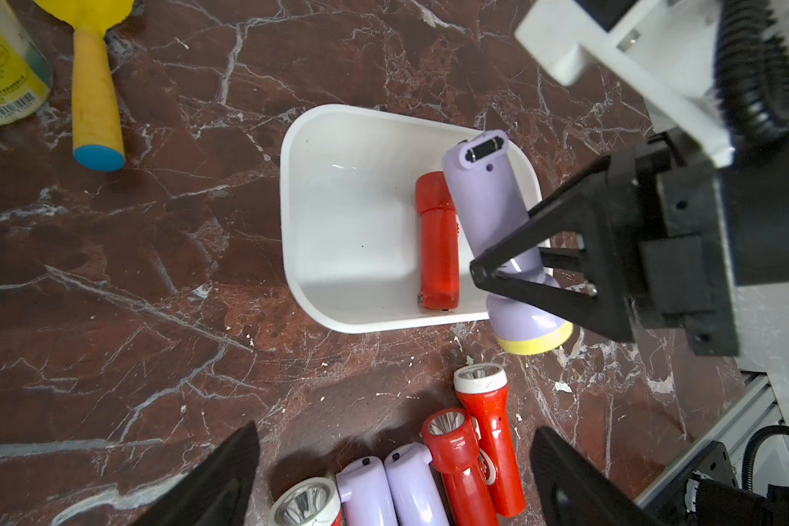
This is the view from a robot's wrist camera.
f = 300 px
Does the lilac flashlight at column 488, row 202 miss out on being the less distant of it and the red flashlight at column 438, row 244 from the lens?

No

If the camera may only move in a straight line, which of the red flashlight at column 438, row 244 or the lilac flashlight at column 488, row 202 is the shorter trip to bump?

The lilac flashlight

